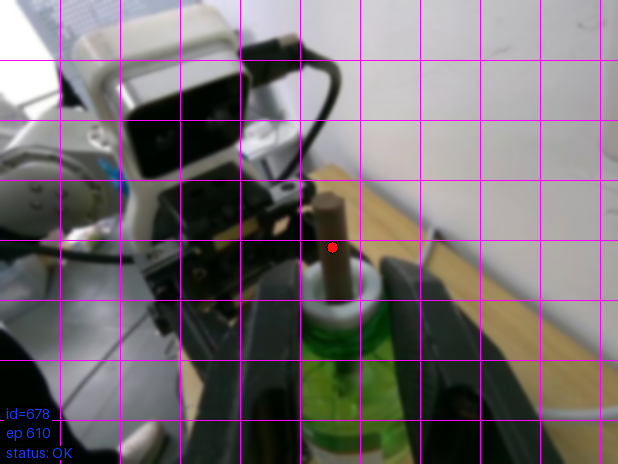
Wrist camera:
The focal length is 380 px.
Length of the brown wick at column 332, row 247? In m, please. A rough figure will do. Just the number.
0.03

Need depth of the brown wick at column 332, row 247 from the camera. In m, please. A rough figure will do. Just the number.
0.08

